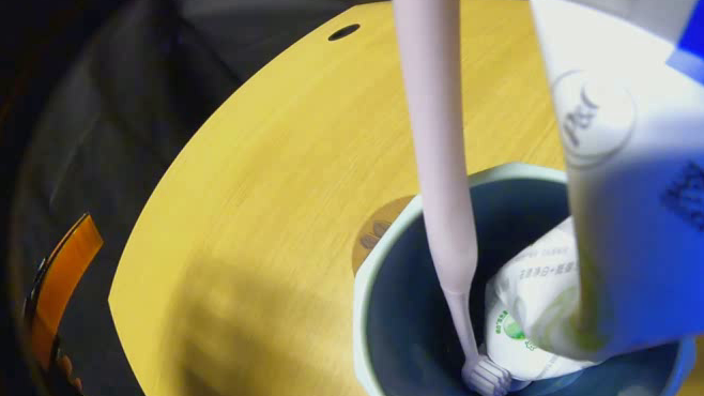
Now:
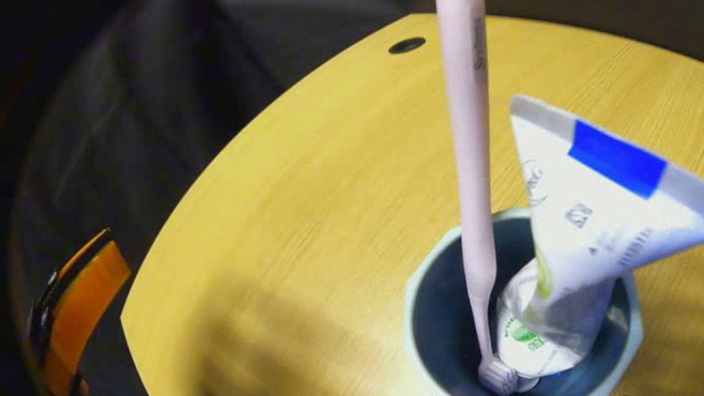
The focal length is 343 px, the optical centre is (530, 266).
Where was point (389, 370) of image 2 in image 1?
hidden
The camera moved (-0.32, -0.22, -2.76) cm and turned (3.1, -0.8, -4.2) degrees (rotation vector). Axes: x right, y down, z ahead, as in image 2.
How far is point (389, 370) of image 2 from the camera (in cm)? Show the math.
Same point in image 1: hidden, so can't triangulate
Estimated depth ~ 22.1 cm
